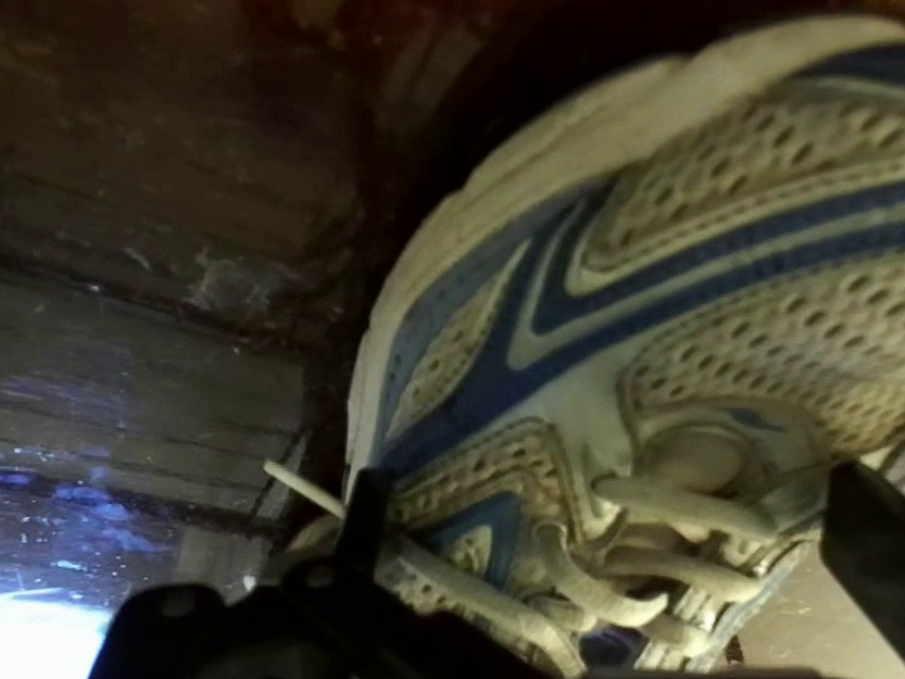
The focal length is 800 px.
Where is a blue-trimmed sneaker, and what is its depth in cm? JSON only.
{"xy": [705, 291], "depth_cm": 13.0}
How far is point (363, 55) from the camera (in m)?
0.139
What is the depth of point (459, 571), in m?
0.154
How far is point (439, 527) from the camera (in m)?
0.154
